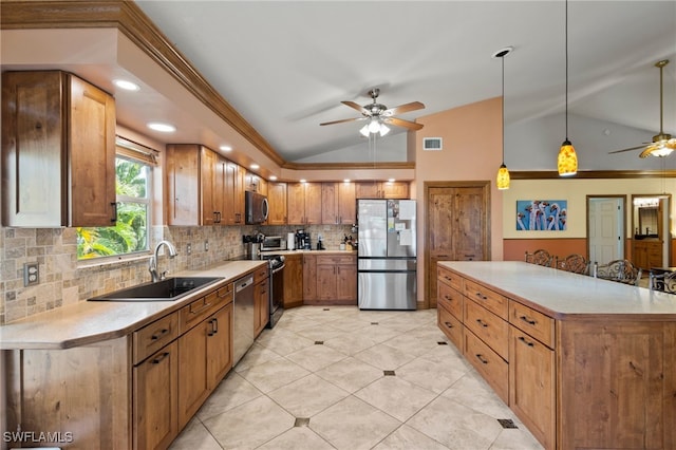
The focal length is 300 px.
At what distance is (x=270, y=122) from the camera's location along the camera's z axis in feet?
11.9

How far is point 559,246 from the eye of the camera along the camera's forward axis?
6.60 metres

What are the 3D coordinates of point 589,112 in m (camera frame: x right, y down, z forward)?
(5.59, -2.49, 6.54)

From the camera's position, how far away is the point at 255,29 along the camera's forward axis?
1982 millimetres

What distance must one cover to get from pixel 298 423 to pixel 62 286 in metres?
1.78

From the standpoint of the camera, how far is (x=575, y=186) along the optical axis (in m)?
6.63

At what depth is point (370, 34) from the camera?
239 cm

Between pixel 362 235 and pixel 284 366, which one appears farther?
pixel 362 235

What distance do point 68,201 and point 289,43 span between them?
5.84 ft

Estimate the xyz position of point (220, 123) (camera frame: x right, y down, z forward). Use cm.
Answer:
(-109, -95, 274)

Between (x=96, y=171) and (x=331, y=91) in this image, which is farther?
(x=331, y=91)

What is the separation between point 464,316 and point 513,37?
9.37ft

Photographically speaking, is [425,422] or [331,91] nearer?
[425,422]

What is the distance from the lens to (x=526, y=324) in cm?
193

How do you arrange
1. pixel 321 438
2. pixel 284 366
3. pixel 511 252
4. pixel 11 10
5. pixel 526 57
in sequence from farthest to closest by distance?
pixel 511 252 → pixel 526 57 → pixel 284 366 → pixel 321 438 → pixel 11 10

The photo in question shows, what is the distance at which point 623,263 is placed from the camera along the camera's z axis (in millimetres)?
3174

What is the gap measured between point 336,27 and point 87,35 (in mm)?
1542

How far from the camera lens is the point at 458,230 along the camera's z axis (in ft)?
16.5

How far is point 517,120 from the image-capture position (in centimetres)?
661

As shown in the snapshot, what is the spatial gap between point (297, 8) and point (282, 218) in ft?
12.9

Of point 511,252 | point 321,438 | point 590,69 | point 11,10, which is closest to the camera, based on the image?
point 11,10

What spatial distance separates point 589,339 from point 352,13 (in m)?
2.53

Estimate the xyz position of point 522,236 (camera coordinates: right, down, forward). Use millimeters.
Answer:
(4089, 246, 6547)
